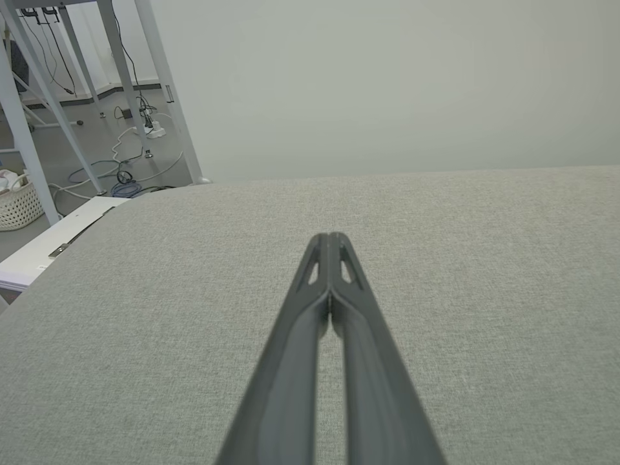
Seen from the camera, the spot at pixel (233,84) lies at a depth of 61 cm.
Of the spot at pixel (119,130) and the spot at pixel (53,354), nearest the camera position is the spot at pixel (53,354).
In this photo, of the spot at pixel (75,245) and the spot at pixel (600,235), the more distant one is the spot at pixel (75,245).
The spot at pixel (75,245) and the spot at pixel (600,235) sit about 60 cm from each other.
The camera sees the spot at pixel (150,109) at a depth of 208 cm.
